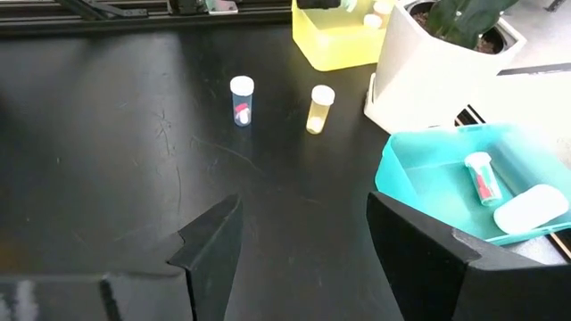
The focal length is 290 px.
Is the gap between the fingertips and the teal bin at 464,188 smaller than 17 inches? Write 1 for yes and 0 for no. 1
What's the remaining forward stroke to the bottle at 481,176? 21.6 centimetres
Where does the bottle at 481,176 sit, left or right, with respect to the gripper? right
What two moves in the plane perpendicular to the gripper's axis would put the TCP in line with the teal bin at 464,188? right 20.7 centimetres, down 10.0 centimetres
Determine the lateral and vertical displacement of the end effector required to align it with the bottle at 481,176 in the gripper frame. right 22.3 centimetres, down 8.5 centimetres
